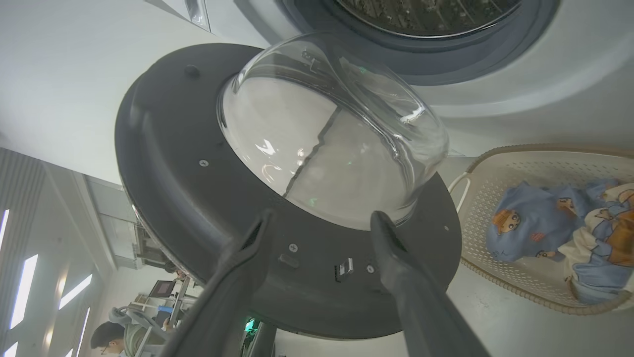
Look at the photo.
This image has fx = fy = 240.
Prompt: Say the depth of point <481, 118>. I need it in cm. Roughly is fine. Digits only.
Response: 42

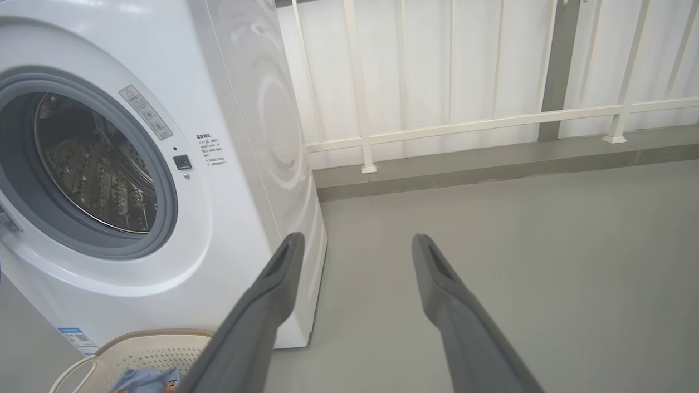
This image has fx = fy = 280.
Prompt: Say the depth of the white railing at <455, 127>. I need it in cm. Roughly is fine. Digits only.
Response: 127

